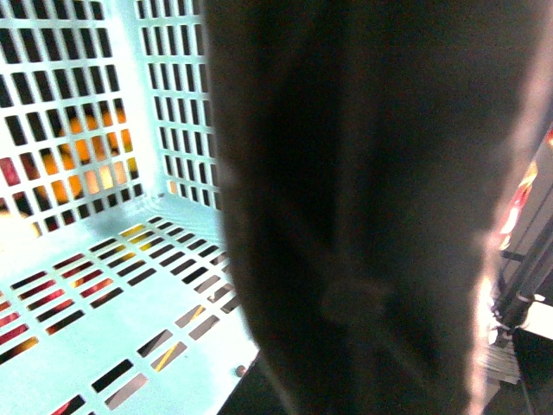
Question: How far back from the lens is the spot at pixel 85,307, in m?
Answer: About 0.242 metres from the camera.

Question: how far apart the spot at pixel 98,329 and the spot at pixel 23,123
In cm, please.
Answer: 15.5 centimetres or so.

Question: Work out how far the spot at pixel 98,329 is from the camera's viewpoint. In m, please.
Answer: Approximately 0.229 metres.

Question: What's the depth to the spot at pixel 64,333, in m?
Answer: That's 0.226 metres.

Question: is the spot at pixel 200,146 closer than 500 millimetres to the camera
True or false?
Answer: True.

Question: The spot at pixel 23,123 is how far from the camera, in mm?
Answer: 243 millimetres from the camera.

